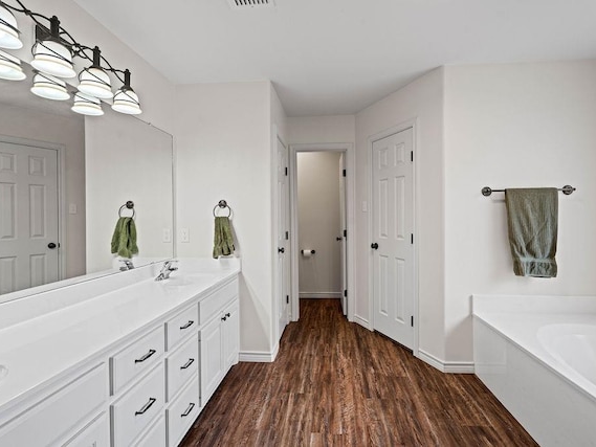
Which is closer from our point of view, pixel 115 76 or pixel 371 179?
pixel 115 76

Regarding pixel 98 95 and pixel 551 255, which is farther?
pixel 551 255

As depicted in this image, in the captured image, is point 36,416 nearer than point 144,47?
Yes

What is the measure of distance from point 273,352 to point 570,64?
3.32m

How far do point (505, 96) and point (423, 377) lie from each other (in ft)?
7.50

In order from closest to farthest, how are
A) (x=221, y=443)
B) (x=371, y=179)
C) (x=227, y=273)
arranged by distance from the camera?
(x=221, y=443), (x=227, y=273), (x=371, y=179)

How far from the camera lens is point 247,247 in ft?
8.52

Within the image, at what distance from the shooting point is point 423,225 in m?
2.56

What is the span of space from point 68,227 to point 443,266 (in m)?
2.49

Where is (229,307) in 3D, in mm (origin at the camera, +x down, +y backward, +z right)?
(649, -2362, -521)

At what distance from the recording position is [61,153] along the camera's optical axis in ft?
5.12

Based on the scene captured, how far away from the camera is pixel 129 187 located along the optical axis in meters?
2.13

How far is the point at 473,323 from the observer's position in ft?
7.53

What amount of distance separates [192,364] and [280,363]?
1.01 metres

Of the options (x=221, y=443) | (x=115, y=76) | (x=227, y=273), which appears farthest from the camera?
(x=227, y=273)

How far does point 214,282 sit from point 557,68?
3048mm

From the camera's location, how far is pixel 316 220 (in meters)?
4.59

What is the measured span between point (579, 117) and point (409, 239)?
5.21 ft

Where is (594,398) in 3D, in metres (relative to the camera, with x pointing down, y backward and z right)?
(0.75, -1.24, 1.28)

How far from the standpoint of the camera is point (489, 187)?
2.31 metres

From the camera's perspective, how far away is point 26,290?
139 centimetres

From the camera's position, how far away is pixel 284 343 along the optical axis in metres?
2.96

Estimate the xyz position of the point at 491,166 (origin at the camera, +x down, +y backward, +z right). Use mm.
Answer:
(-448, -2314, 1538)
